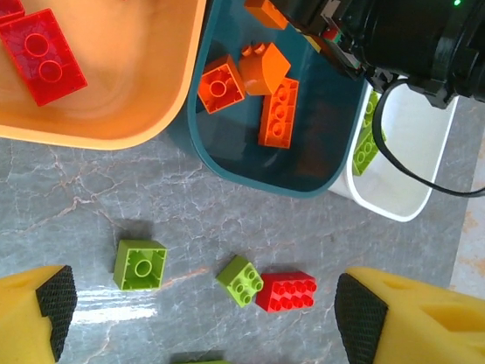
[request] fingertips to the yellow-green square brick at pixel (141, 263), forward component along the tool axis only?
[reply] 12.7 cm
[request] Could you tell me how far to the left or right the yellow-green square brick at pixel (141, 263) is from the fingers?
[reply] Left 4.8 cm
